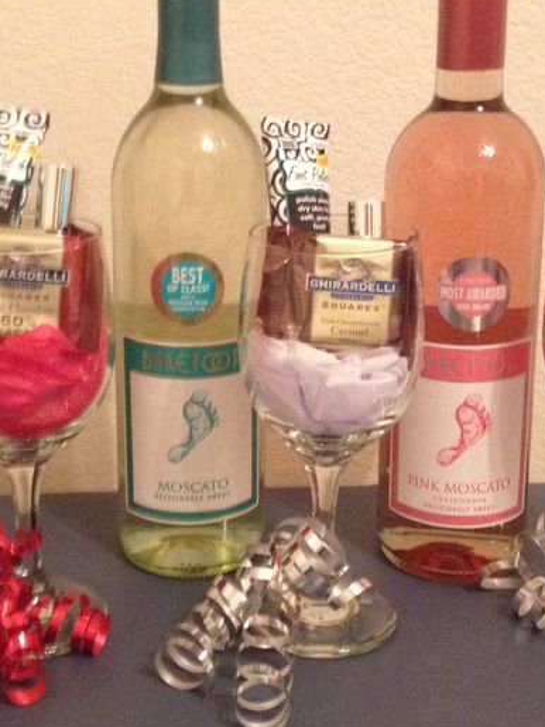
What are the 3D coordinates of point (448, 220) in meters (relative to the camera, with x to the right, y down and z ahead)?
(0.10, -0.08, 0.61)

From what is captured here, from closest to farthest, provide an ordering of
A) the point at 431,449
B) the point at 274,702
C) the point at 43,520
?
the point at 274,702 → the point at 431,449 → the point at 43,520

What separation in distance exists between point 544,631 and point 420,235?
0.71 feet

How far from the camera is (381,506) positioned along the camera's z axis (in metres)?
0.67

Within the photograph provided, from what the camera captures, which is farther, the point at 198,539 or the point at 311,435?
the point at 198,539

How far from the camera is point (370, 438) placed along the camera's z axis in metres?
0.56

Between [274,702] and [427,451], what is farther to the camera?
[427,451]

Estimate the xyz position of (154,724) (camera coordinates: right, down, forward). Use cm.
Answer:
(-5, 17, 52)

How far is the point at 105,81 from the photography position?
747 millimetres

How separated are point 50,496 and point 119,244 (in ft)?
0.71

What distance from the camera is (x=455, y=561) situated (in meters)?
0.65

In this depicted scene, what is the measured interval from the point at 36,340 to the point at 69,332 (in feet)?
0.06

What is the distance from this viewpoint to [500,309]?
1.96ft

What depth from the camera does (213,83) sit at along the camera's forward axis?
58 cm

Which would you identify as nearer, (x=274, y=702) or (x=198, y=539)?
(x=274, y=702)

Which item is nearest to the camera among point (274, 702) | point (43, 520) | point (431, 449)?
point (274, 702)

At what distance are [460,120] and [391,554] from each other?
0.84 feet

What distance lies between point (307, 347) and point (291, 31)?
30cm

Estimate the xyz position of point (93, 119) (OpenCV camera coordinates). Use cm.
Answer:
(-12, -17, 75)

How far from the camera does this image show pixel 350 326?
1.74ft

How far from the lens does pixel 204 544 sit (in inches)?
26.3

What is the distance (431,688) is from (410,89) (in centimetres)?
40

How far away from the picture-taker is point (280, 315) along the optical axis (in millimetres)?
539
